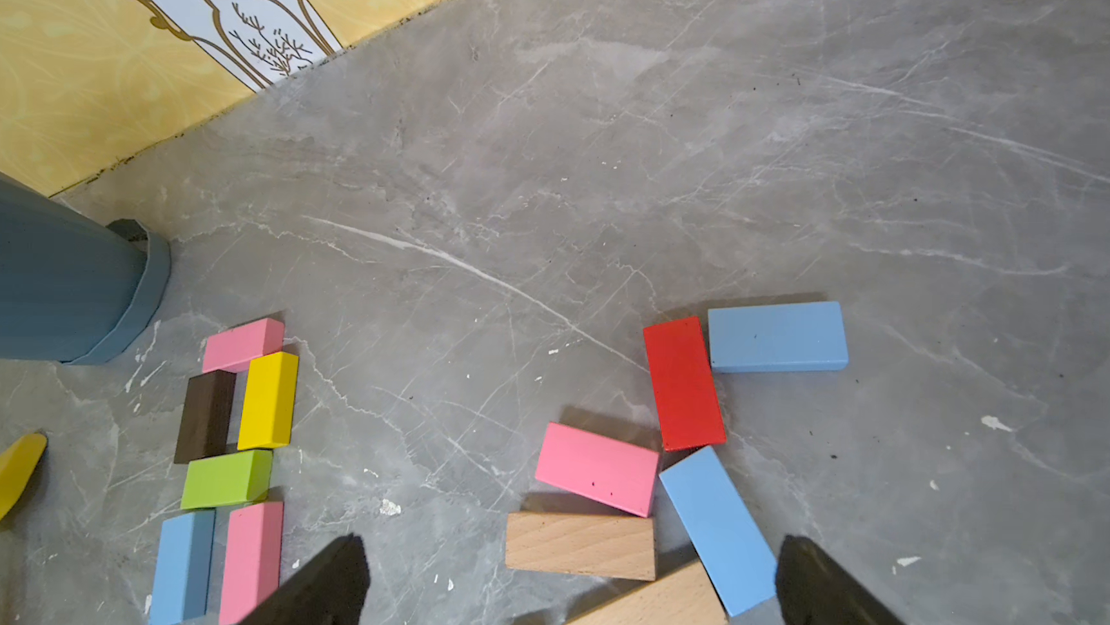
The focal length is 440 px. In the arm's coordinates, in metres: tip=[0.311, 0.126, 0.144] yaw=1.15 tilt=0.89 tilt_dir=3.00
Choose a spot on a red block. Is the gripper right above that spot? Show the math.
Red block: pixel (692, 424)
Spot straight below the gripper: (650, 530)
Offset right in the picture ≈ 0.024 m
Offset up in the picture ≈ 0.045 m
Picture right, in the arm's axes = (cos(yaw), sin(yaw)) = (cos(1.15), sin(1.15)) = (0.408, 0.913)
Picture up, in the arm's axes = (-sin(yaw), cos(yaw)) = (-0.913, 0.408)
Move = offset right × picture right + offset up × picture up = 0.024 × (0.408, 0.913) + 0.045 × (-0.913, 0.408) = (-0.031, 0.040) m
New position = tip + move = (0.311, 0.126) + (-0.031, 0.040) = (0.280, 0.166) m
Length of the move = √((-0.031)² + 0.040²) = 0.051 m
Lined up (within 0.02 m)? 0.051 ≥ 0.02, so no
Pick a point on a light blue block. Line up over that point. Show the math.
Light blue block: pixel (185, 547)
Spot straight below the gripper: (650, 530)
Offset right in the picture ≈ -0.306 m
Offset up in the picture ≈ -0.018 m
Picture right, in the arm's axes = (cos(yaw), sin(yaw)) = (cos(1.15), sin(1.15)) = (0.408, 0.913)
Picture up, in the arm's axes = (-sin(yaw), cos(yaw)) = (-0.913, 0.408)
Move = offset right × picture right + offset up × picture up = -0.306 × (0.408, 0.913) + (-0.018) × (-0.913, 0.408) = (-0.108, -0.287) m
New position = tip + move = (0.311, 0.126) + (-0.108, -0.287) = (0.203, -0.161) m
Length of the move = √((-0.108)² + (-0.287)²) = 0.307 m
Already lined up (within 0.02 m)? 0.307 ≥ 0.02, so no
